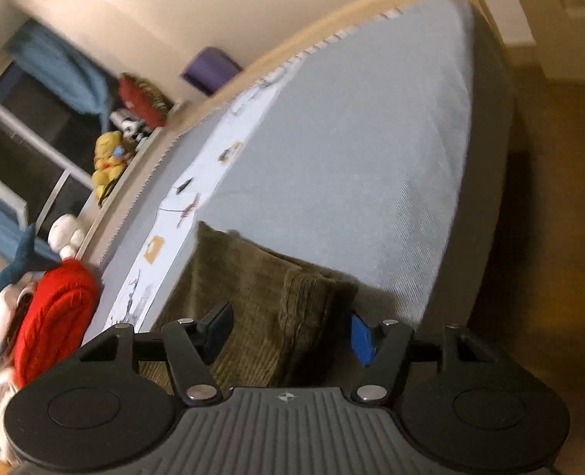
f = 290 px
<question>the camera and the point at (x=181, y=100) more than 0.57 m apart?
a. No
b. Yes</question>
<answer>b. Yes</answer>
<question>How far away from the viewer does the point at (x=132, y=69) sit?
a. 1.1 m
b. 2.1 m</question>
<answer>a. 1.1 m</answer>
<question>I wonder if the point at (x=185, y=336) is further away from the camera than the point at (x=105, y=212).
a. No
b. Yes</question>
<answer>a. No</answer>
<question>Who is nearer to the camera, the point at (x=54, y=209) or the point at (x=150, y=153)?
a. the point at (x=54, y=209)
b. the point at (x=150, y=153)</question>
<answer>b. the point at (x=150, y=153)</answer>
